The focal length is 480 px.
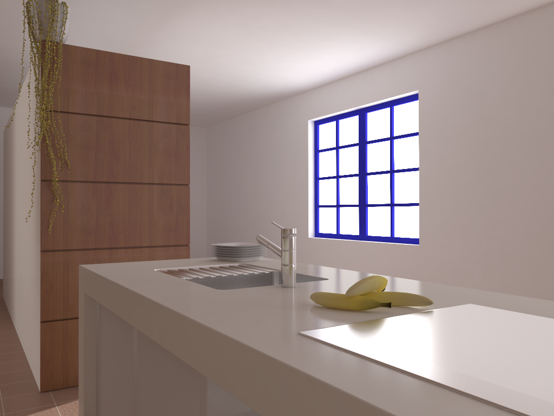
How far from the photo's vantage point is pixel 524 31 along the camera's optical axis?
358cm

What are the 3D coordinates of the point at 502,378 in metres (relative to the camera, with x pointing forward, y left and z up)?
(0.61, -0.29, -0.22)

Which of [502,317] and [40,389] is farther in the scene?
[40,389]

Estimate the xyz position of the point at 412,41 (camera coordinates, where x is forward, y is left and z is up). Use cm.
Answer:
(417, -118, 145)

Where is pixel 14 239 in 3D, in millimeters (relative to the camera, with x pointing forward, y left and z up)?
(4295, 2346, -283)

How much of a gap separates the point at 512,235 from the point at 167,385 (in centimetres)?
320

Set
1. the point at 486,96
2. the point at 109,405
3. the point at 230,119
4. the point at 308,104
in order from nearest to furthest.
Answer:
the point at 109,405
the point at 486,96
the point at 308,104
the point at 230,119

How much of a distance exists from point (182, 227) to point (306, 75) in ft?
8.95

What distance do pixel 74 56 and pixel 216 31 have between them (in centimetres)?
141

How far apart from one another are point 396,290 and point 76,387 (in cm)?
224

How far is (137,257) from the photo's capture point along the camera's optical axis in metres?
3.01

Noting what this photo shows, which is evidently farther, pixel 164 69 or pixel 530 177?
pixel 530 177

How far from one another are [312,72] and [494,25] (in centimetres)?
186

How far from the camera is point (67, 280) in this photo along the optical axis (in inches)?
110

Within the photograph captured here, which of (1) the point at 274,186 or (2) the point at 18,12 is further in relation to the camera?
(1) the point at 274,186

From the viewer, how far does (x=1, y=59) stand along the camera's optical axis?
4.63 metres

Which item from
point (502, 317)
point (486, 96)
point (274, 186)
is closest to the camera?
point (502, 317)

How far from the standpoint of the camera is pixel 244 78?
5.30 meters

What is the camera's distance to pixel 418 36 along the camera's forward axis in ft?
13.3

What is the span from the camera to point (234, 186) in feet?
24.6

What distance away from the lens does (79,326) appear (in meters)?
1.99

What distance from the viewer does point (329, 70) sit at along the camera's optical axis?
16.5 ft

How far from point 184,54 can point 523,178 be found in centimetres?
311
